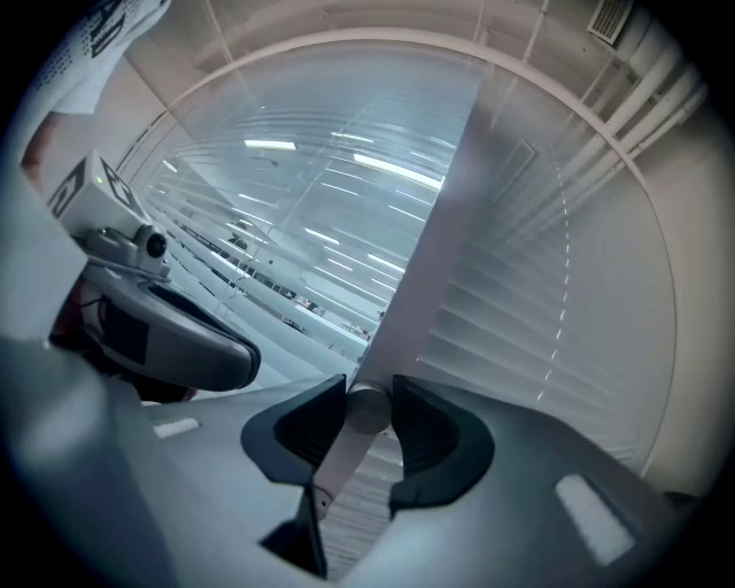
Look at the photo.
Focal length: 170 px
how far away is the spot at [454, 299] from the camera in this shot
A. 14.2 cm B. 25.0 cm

A. 14.2 cm

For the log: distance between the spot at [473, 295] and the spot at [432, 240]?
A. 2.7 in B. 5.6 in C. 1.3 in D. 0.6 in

A. 2.7 in

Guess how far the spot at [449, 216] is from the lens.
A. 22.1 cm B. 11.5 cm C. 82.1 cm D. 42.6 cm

B. 11.5 cm

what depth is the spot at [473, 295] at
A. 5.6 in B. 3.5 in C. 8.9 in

A. 5.6 in

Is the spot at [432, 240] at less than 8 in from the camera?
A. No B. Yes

B. Yes

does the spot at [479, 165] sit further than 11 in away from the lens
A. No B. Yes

A. No

